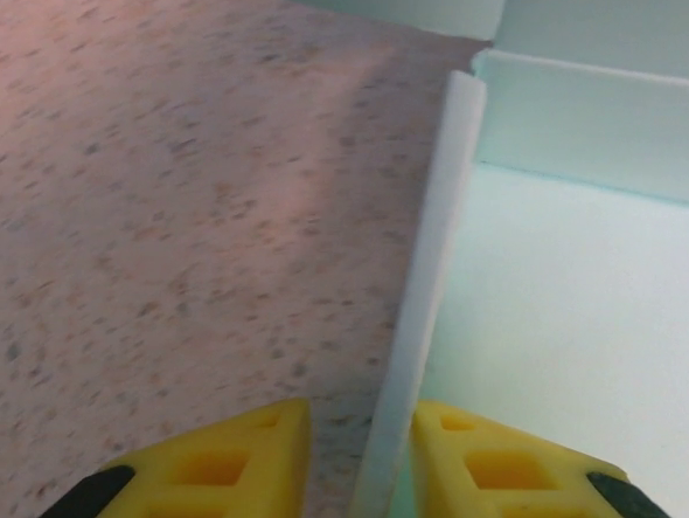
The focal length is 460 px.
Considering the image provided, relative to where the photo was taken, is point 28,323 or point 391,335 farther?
point 28,323

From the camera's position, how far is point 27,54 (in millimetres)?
144

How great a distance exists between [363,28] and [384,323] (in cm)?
7.9

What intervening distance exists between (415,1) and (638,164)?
70 mm

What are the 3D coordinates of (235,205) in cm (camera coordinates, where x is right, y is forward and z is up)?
(-3.0, 12.3, 1.5)

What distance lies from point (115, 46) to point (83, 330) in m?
0.085

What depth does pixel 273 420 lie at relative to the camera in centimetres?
8.0

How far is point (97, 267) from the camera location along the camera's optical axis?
0.130 m

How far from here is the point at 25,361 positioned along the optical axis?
13.0 centimetres

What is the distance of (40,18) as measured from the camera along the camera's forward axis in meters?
0.145

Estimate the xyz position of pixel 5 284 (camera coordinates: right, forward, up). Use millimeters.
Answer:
(-100, 135, -8)

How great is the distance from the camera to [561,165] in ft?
0.356

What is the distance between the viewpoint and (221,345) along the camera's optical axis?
11.9 centimetres

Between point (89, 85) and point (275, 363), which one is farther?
point (89, 85)

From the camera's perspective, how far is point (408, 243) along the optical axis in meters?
0.113

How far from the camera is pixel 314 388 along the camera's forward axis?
11.3 centimetres

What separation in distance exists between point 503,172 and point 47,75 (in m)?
0.141

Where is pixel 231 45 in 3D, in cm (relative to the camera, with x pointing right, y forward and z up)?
(-3.2, 13.0, 6.1)

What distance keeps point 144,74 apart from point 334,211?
0.239 feet

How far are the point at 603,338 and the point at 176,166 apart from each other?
0.118 metres
